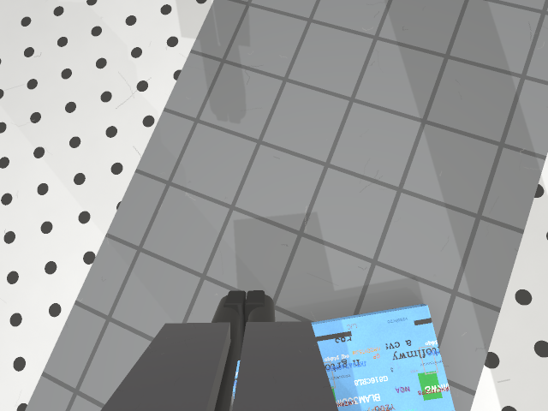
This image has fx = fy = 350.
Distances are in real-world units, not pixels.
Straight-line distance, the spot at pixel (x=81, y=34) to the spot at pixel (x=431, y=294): 0.340 m.
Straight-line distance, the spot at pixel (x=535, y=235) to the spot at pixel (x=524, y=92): 0.098 m.
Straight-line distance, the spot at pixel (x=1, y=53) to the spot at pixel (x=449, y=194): 0.381 m.
